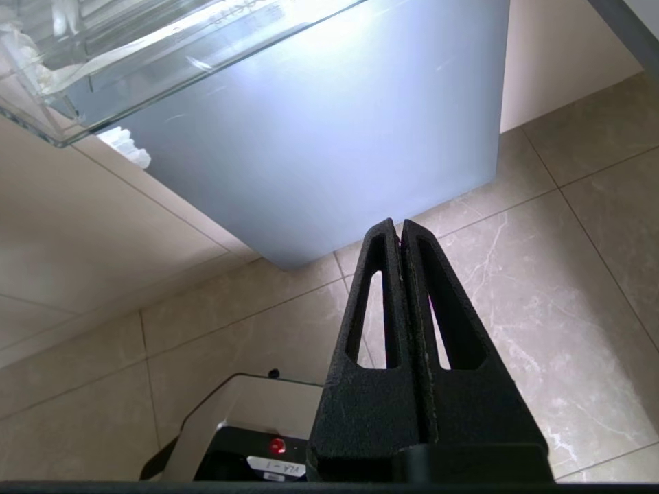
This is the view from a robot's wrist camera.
What is the distance between the camera and the surface at (54, 113)? Tell me briefly. About 408 mm from the camera.
Between the surface at (523, 129) and the surface at (628, 439), which is further from where the shot was taken? Tell me briefly. It's the surface at (523, 129).
Who's closer to the camera, the surface at (91, 450) or the surface at (264, 239)? Tell me briefly. That would be the surface at (264, 239).
Along the viewing direction, how far away is the surface at (213, 254)? Tell me briefly. I'd estimate 1210 mm.
